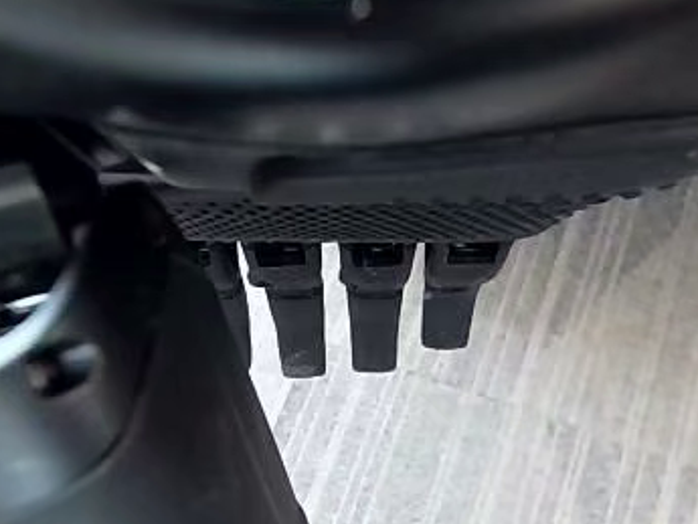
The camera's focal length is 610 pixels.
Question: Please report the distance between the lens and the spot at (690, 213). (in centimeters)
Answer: 65.6 cm.

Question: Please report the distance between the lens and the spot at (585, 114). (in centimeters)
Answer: 6.1 cm.

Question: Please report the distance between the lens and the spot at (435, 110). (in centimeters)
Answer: 5.7 cm.

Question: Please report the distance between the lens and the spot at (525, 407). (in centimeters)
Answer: 61.4 cm.

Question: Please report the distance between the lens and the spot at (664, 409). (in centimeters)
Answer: 59.6 cm.

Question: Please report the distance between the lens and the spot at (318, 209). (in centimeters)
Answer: 8.7 cm.

